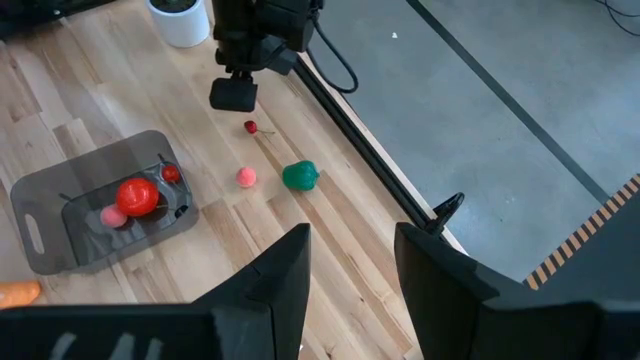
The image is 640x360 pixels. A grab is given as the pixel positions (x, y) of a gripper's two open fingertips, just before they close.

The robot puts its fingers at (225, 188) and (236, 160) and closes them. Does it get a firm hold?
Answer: No

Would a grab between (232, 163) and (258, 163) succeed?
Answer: No

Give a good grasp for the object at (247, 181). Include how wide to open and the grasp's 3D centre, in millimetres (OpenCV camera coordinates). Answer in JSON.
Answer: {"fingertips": [[230, 183], [262, 175]], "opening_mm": 52, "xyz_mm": [-130, -3, 530]}

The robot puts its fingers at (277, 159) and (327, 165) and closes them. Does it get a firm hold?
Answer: No

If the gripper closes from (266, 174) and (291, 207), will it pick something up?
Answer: No

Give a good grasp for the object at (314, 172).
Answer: [[289, 162], [310, 196]]

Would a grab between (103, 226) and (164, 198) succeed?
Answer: Yes

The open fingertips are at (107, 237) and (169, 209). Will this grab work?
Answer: No

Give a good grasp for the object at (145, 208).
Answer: [[109, 197], [164, 218]]

